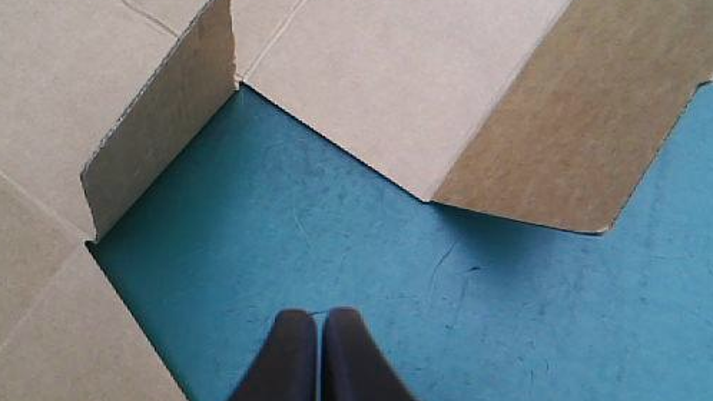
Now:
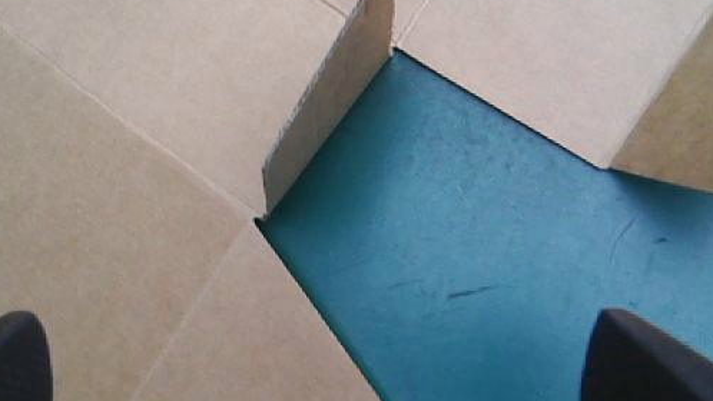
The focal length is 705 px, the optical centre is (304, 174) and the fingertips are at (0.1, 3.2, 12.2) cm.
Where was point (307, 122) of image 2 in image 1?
[137, 138]
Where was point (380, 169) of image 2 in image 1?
[220, 198]
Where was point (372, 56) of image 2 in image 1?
[215, 85]
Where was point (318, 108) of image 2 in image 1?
[151, 127]
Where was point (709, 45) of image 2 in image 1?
[517, 93]
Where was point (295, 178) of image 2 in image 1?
[132, 201]
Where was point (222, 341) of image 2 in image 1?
[41, 369]
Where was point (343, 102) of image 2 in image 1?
[183, 128]
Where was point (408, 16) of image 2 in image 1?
[255, 53]
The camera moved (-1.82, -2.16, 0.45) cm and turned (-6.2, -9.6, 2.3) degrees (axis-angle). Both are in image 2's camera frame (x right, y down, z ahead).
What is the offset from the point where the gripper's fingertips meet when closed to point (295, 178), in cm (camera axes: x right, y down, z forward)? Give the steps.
Match in image 1: (132, 201)
Lens distortion: small
Corrected for the turn = (132, 201) rotated by (6.2, 9.6, -2.3) degrees = (253, 129)
Disparity in y = 129 - 178 = -49 px
Pixels from centre = 129 - 174 = -45 px
Depth = (focal length · move down - pixels from centre · move ahead) / disparity = (705 · (-2.16) - (-45) · 0.45) / (-49) = (-1522.8 - (-20.25)) / (-49) = -1502.55 / (-49) = 30.7 cm
Right of the camera = (x - centre x) · depth / focal length = (295 - 304) · 30.7 / 705 = -0.4 cm
Down from the camera = (y - centre y) · depth / focal length = (178 - 174) · 30.7 / 705 = 0.2 cm
From the fingertips = (right, down, depth) - fingertips = (-0.4, 0.2, 30.7) - (0.1, 3.2, 12.2) = (-0.5, -3.0, 18.5) cm
Between the fingers? no
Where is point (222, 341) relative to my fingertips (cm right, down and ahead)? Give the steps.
Match in image 1: (41, 369)
Lens distortion: small
Corrected for the turn = (41, 369) rotated by (6.2, 9.6, -2.3) degrees = (179, 289)
Disparity in y = 289 - 341 = -52 px
Pixels from centre = 289 - 174 = 115 px
Depth = (focal length · move down - pixels from centre · move ahead) / disparity = (705 · (-2.16) - 115 · 0.45) / (-52) = (-1522.8 - 51.75) / (-52) = -1574.55 / (-52) = 30.3 cm
Right of the camera = (x - centre x) · depth / focal length = (222 - 304) · 30.3 / 705 = -3.5 cm
Down from the camera = (y - centre y) · depth / focal length = (341 - 174) · 30.3 / 705 = 7.2 cm
From the fingertips = (right, down, depth) - fingertips = (-3.5, 7.2, 30.3) - (0.1, 3.2, 12.2) = (-3.6, 4.0, 18.1) cm
Between the fingers? no
